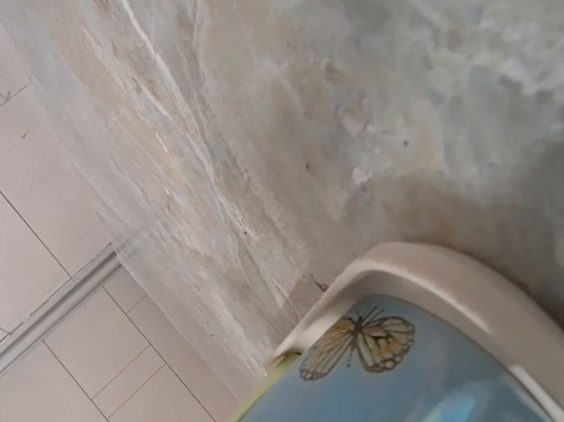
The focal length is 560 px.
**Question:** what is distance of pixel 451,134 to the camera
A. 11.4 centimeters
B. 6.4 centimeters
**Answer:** A

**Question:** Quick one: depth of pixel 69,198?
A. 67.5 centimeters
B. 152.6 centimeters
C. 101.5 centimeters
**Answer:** A

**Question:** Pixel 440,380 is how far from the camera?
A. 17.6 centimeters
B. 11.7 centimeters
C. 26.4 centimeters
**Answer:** B

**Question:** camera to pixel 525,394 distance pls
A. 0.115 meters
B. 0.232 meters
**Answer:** A

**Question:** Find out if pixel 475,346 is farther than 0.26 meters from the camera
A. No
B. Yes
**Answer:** A

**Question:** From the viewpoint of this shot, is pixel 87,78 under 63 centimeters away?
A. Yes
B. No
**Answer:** A

